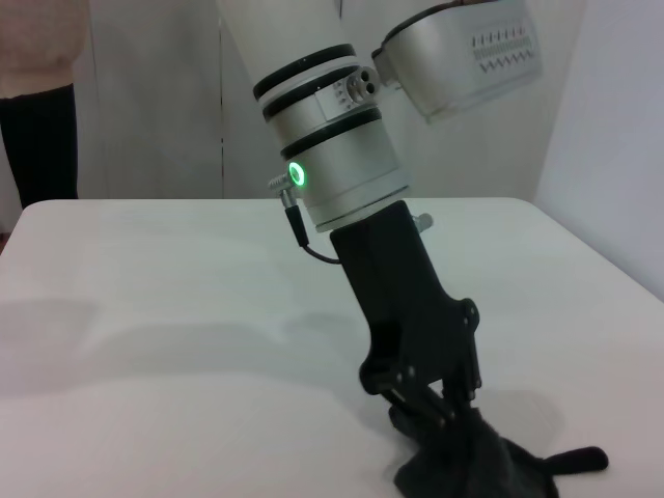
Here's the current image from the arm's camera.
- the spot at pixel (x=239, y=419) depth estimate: 15 inches
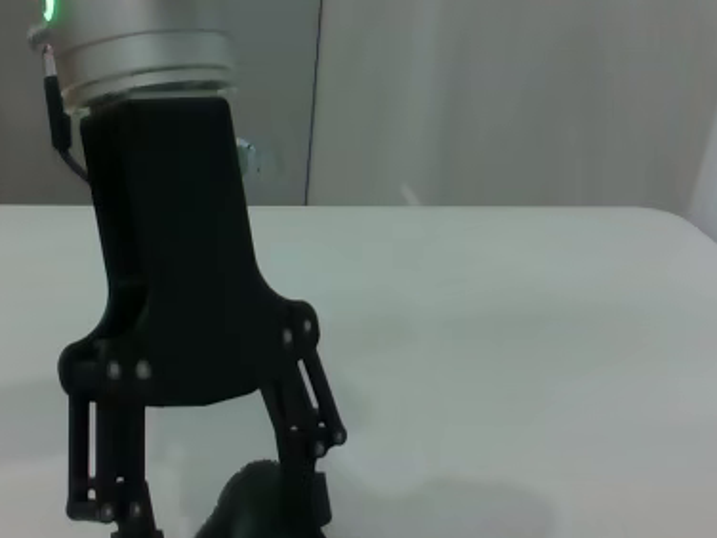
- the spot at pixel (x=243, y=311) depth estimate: 13 inches
